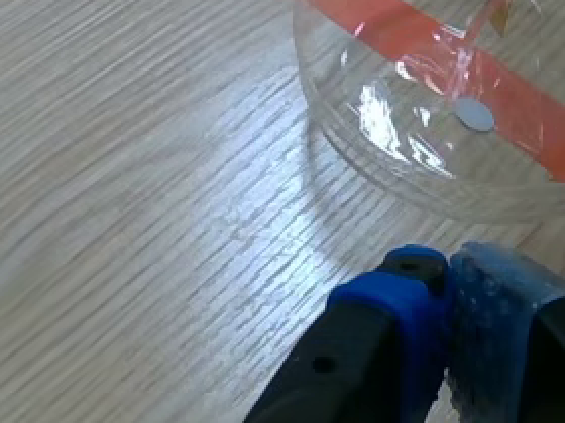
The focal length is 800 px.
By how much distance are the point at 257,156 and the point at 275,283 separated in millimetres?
36

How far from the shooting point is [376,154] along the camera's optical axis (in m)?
0.18

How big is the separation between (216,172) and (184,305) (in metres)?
0.04

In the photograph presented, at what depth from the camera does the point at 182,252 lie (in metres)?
0.19

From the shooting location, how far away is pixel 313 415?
0.10 meters

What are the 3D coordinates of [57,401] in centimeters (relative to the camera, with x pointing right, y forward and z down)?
(-4.7, 17.1, 4.0)

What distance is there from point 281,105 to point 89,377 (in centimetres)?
8.3

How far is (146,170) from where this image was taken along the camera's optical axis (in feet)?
0.66

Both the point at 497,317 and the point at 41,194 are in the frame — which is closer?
the point at 497,317

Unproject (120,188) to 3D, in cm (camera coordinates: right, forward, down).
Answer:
(-3.9, 19.9, -0.5)

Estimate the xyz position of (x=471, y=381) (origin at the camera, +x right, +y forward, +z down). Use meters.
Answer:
(0.034, 0.140, 0.031)

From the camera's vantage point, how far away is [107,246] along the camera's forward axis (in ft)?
0.62

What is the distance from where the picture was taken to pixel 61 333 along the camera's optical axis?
0.18 m

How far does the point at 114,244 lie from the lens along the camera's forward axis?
0.19 m

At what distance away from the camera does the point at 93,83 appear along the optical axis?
218 mm

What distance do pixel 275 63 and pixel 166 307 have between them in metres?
0.07

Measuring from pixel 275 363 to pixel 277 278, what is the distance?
21mm

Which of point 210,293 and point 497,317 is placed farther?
point 210,293

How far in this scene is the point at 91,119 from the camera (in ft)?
0.69
